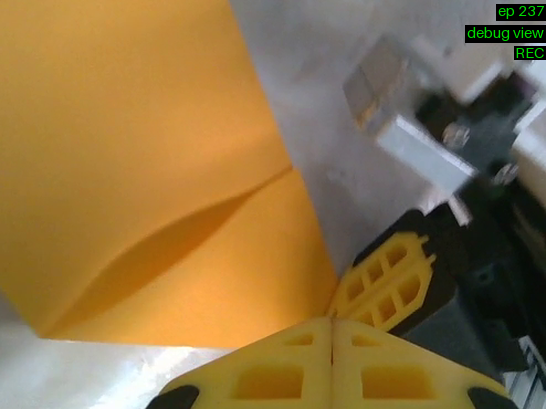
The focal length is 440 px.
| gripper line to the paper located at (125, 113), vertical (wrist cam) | 1.3 inches up |
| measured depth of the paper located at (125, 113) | 5.1 inches |
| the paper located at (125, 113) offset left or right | 2.4 inches to the left |
